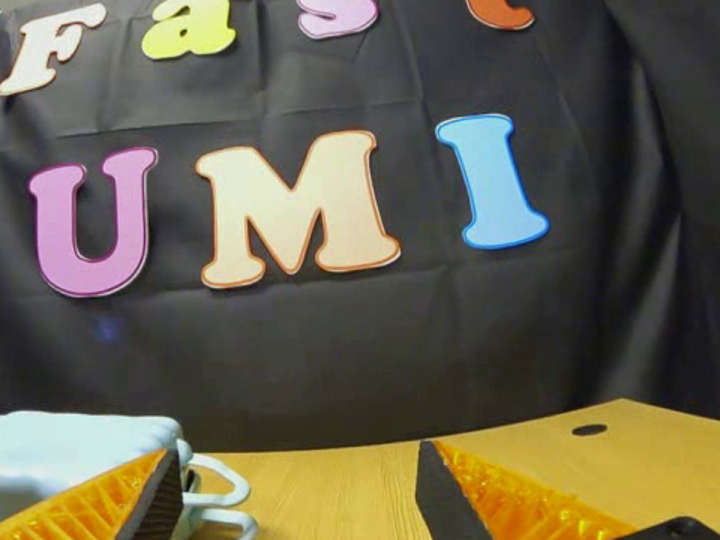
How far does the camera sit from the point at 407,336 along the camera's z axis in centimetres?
80.8

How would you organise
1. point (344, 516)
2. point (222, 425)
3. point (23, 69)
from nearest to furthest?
point (344, 516)
point (222, 425)
point (23, 69)

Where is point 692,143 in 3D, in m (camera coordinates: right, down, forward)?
(0.731, -0.291, 0.816)

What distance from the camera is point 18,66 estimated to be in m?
0.909

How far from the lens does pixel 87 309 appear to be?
31.51 inches

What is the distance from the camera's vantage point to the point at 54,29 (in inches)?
37.32

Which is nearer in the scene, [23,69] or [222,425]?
[222,425]

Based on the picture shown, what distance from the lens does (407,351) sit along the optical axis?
0.803 meters

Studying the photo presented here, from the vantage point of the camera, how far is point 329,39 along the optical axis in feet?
3.208

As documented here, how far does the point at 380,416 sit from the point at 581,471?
383mm

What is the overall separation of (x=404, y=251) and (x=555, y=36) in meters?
0.743

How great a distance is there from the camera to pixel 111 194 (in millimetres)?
836

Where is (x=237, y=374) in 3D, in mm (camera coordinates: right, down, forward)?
(-207, 207, 787)

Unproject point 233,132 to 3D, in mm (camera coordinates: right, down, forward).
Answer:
(-249, -311, 891)

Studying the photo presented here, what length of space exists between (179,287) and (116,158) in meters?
0.339

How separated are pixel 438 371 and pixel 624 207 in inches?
21.08

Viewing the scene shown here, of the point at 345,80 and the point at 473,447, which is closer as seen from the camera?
the point at 473,447

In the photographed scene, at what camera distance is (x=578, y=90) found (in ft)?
3.060

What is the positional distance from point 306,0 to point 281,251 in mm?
743

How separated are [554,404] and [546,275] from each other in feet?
0.875

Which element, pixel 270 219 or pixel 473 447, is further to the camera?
pixel 270 219

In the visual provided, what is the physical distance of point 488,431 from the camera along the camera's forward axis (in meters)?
0.735

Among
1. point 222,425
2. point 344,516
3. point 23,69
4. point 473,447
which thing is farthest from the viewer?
point 23,69
